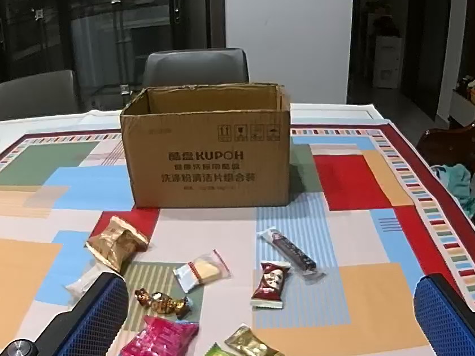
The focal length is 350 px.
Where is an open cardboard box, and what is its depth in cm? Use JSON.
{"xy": [209, 143], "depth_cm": 45.6}
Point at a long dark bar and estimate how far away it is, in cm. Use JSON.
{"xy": [289, 254], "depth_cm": 41.0}
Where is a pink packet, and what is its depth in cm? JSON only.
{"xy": [157, 348], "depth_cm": 27.6}
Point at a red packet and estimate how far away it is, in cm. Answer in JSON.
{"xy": [271, 281], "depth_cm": 36.6}
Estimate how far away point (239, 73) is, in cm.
115.0
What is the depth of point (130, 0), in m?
1.518
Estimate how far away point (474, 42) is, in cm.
221.2
